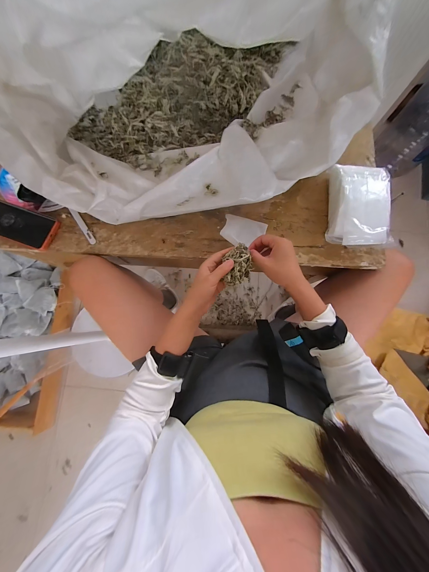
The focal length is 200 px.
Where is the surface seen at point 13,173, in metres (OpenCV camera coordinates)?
(-0.366, -0.206, 0.361)

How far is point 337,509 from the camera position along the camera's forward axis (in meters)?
0.148

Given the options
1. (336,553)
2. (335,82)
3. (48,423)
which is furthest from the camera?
(48,423)

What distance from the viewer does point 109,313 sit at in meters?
0.414

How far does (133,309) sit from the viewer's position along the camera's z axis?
0.450 m

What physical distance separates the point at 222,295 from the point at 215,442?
2.216 ft

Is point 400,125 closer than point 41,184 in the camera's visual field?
No

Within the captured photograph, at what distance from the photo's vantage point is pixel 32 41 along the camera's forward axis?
252 millimetres

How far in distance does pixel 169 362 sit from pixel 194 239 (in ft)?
0.839

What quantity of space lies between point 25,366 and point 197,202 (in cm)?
99.1

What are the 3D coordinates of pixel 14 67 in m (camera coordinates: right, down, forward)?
(-0.291, -0.318, 0.289)

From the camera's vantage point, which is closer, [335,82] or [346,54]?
[346,54]

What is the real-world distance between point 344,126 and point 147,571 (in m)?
0.589

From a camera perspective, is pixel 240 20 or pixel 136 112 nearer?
pixel 240 20

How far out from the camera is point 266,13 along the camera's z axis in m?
0.252

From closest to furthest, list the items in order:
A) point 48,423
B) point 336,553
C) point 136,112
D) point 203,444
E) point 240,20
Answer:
1. point 336,553
2. point 203,444
3. point 240,20
4. point 136,112
5. point 48,423

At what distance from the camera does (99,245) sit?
44.2cm

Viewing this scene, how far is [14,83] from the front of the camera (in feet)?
1.025

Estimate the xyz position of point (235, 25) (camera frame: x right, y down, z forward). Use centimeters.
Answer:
(2.7, -33.0, 25.1)

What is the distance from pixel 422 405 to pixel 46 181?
1.291 metres

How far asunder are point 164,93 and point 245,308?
0.729 meters

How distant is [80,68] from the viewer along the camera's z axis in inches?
12.05

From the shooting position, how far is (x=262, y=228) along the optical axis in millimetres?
438
